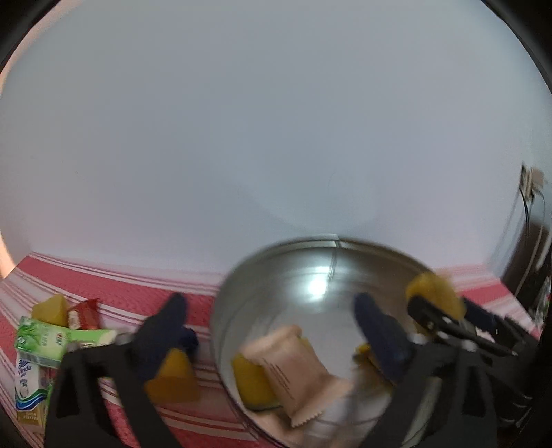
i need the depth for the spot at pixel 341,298 25.0cm
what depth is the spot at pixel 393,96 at 19.0cm
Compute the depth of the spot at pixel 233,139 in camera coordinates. 21.3cm
